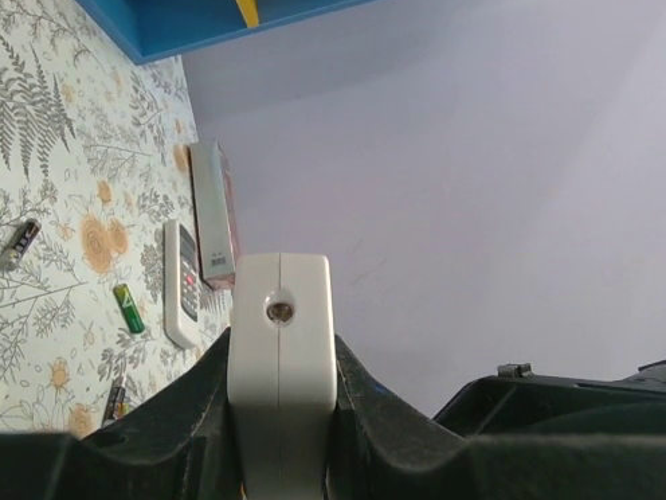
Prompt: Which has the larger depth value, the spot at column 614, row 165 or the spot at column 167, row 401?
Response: The spot at column 614, row 165.

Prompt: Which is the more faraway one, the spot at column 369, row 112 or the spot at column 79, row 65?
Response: The spot at column 369, row 112.

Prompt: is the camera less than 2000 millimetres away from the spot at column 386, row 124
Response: Yes.

